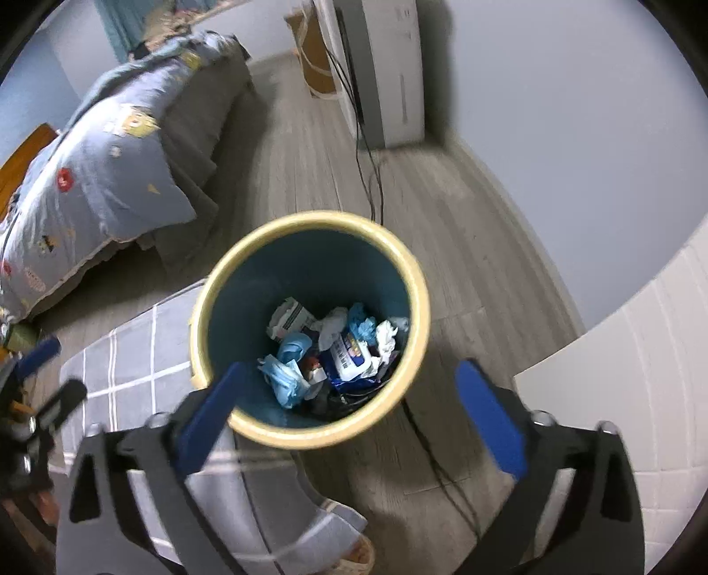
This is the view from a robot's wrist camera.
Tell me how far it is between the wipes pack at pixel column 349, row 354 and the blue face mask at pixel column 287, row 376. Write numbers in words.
Thirteen centimetres
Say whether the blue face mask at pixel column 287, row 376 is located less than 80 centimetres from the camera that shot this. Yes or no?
Yes
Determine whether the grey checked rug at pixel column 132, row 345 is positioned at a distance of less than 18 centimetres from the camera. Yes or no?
No
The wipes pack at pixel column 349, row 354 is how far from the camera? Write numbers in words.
Forty-three centimetres
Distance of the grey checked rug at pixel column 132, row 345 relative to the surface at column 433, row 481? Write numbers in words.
Fifty-four centimetres
